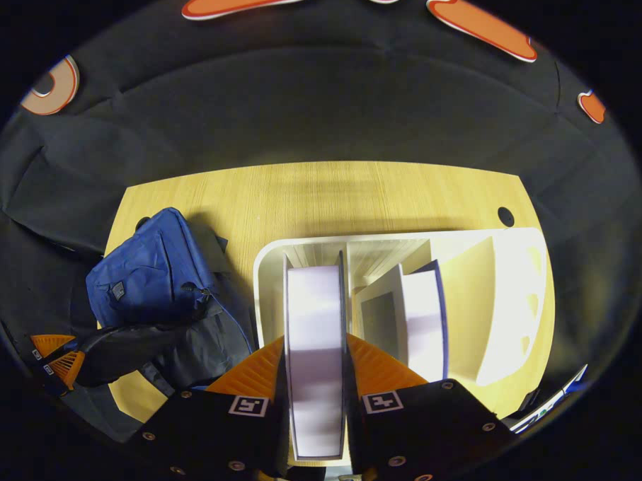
**Guess how far pixel (178, 176) is from the lens. Reply in plain English.**
Pixel (178, 176) sits about 444 millimetres away.

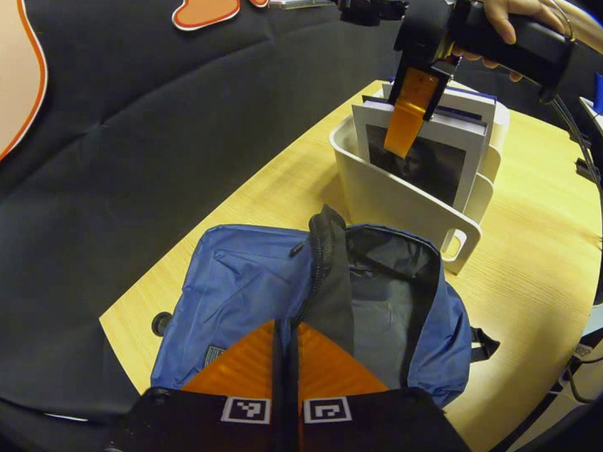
**Guess how far pixel (469, 384) is from the lens. Reply in plain English.**
Pixel (469, 384) sits about 256 millimetres away.

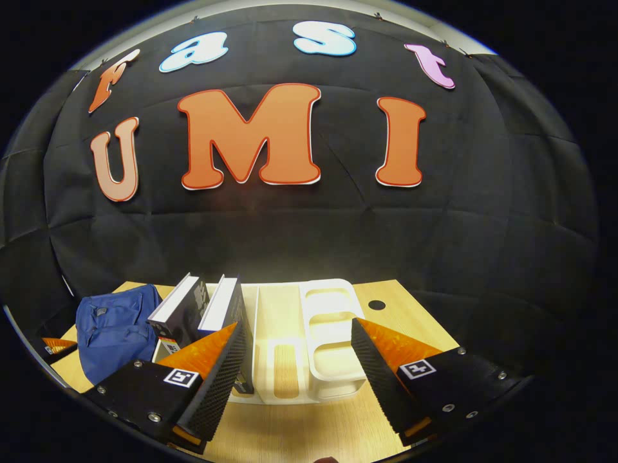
**Guess how far pixel (157, 221) is from the lens. Reply in plain English.**
Pixel (157, 221) sits about 506 millimetres away.

